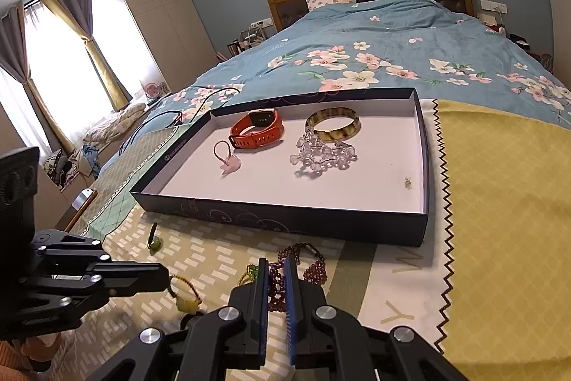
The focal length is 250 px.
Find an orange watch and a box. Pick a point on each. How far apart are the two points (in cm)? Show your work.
Orange watch: at (269, 120), depth: about 31.1 cm
Box: at (378, 199), depth: about 18.1 cm
Difference in the image plane: about 13.5 cm
Depth difference = 31.1 - 18.1 = 13.0 cm
Total distance = sqrt(difference in the image plane^2 + depth difference^2) = sqrt(13.5^2 + 13.0^2) = 18.7 cm
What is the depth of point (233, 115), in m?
0.36
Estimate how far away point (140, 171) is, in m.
0.38
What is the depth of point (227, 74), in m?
1.12
